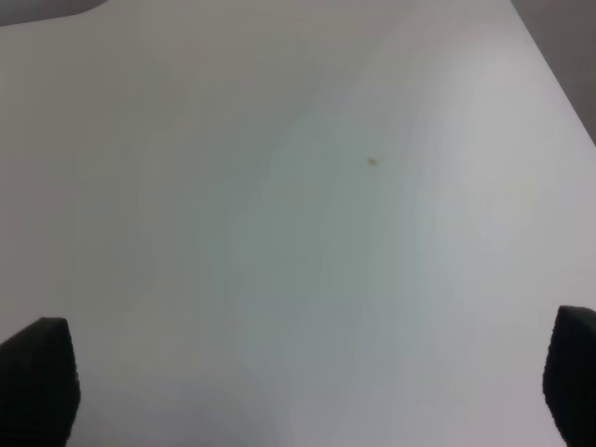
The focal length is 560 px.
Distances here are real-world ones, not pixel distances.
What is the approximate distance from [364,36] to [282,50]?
0.076 meters

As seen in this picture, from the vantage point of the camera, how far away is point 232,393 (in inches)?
12.37

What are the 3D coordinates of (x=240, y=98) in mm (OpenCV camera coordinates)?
(-46, -108, 470)

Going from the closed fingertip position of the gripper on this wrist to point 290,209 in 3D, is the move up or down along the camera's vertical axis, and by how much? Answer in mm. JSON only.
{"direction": "up", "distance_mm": 43}

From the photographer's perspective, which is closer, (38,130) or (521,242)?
(521,242)

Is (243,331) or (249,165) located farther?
(249,165)

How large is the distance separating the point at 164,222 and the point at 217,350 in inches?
4.26

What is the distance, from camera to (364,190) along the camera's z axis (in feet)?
1.312

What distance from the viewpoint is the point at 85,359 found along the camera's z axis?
1.095ft

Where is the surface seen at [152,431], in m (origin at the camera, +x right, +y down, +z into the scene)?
(-0.077, 0.110, 0.305)

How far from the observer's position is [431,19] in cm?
52.2

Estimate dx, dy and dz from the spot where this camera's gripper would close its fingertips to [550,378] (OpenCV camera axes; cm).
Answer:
(5.0, 0.2, 0.2)

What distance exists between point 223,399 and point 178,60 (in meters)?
0.319

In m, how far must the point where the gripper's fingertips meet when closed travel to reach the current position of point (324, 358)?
0.208

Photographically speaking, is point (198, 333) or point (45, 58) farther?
point (45, 58)

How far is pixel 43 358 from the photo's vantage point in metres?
0.103

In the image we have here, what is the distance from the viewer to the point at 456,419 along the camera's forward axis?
29.6cm

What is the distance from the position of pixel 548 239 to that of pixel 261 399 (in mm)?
209

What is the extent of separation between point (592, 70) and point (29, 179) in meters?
0.699

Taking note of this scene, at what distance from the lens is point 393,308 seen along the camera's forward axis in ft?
1.115

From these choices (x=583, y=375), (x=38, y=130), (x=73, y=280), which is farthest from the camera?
(x=38, y=130)

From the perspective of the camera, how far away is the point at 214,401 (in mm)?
312

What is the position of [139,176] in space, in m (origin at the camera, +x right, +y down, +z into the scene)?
(-0.117, -0.038, 0.420)

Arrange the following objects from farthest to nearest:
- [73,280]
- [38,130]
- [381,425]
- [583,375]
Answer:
1. [38,130]
2. [73,280]
3. [381,425]
4. [583,375]

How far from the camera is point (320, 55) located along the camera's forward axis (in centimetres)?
50.0

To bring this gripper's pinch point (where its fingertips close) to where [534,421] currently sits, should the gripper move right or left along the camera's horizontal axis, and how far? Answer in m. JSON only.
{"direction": "right", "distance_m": 0.119}

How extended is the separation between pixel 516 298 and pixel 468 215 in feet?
0.218
